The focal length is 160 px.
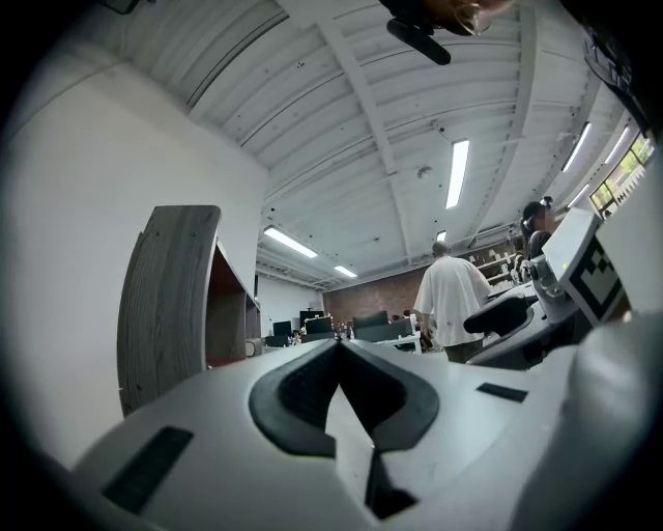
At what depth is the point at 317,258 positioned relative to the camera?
394.1cm

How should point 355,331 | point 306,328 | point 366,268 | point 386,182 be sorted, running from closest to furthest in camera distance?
point 386,182
point 355,331
point 306,328
point 366,268

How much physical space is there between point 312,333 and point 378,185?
9.431 feet

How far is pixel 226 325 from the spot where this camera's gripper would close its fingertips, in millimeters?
449

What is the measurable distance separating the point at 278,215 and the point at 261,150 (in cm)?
110.2

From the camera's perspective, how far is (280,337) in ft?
10.565

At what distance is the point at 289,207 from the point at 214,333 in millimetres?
2232

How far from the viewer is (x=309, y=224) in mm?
2735

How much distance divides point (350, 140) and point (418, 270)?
13.238ft

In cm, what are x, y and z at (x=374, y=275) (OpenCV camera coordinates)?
(122.9, 36.2, 471.0)

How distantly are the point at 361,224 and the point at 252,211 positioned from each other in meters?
2.100

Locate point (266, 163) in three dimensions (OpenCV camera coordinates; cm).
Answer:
(-79.2, -117.2, 154.9)

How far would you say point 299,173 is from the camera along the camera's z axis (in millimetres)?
1772

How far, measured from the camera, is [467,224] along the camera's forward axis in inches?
125.04

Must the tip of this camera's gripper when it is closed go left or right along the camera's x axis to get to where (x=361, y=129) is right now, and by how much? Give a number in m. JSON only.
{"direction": "right", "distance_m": 0.268}

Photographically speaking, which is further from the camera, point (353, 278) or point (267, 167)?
point (353, 278)

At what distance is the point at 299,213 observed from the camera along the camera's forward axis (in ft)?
7.982

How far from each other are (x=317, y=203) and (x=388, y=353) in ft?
7.999

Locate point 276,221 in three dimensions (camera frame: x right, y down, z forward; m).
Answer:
(-1.001, -0.722, 2.518)

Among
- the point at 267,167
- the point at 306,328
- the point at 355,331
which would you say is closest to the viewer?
the point at 267,167

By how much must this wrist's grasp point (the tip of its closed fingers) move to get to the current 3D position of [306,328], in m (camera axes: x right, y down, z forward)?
(-0.593, 1.271, 2.913)

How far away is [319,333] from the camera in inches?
110.82

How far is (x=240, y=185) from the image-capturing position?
46.48 inches

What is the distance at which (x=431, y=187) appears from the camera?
2.133 m

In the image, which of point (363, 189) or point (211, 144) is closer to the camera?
point (211, 144)

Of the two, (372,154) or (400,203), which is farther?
(400,203)

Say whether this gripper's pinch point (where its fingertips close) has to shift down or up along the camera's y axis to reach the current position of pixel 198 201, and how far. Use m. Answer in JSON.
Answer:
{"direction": "up", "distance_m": 0.465}
